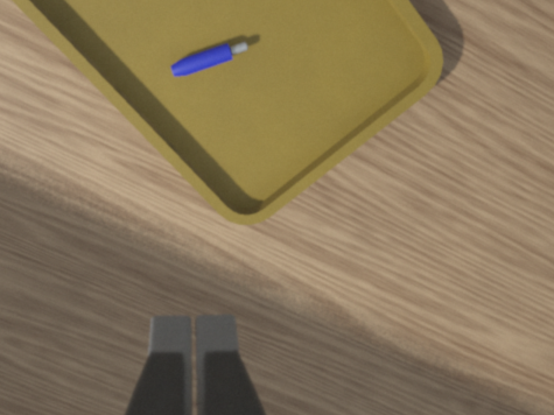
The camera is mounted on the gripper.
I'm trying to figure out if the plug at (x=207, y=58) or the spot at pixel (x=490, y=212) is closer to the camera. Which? the plug at (x=207, y=58)
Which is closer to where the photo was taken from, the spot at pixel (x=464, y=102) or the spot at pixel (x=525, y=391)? the spot at pixel (x=464, y=102)
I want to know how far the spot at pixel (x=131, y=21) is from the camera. 38.2 cm
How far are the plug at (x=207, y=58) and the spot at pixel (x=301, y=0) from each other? 6.7 cm
